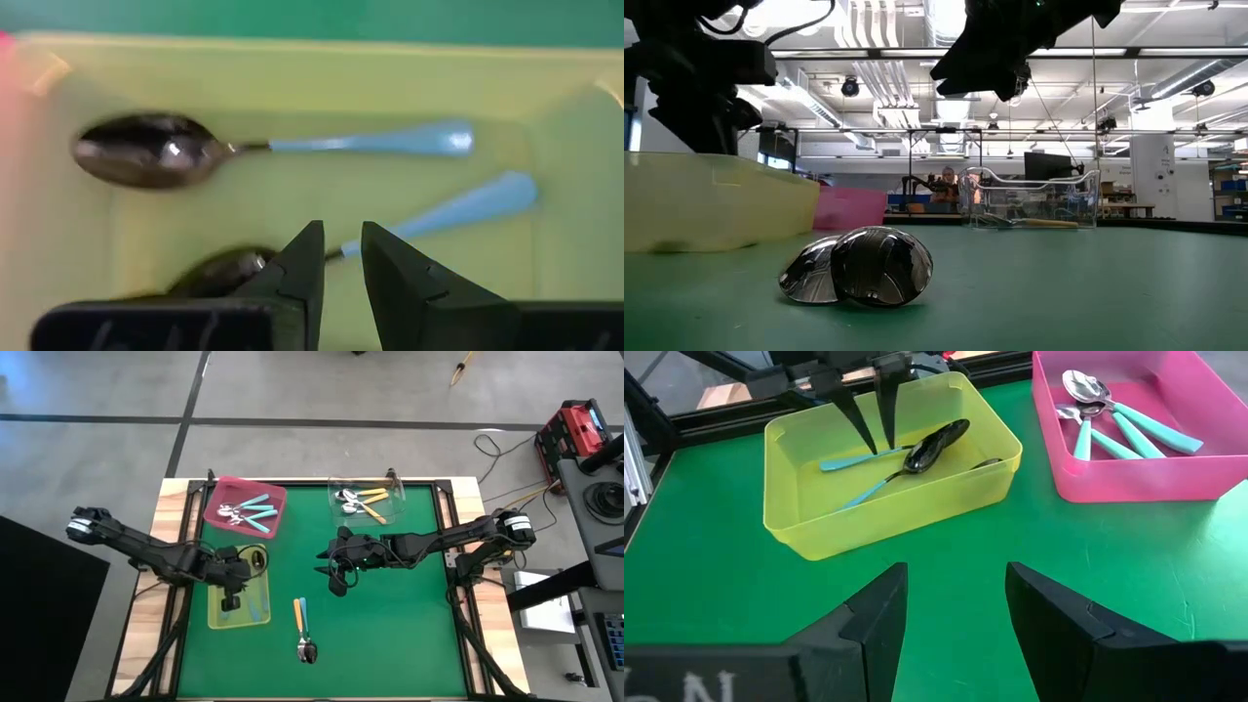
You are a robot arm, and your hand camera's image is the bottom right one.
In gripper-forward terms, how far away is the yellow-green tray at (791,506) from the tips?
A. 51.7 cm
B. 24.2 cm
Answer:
B
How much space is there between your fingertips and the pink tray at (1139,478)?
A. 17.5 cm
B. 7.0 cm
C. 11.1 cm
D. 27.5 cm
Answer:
D
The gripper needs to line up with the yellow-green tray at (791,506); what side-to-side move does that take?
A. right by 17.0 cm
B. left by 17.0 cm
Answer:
B
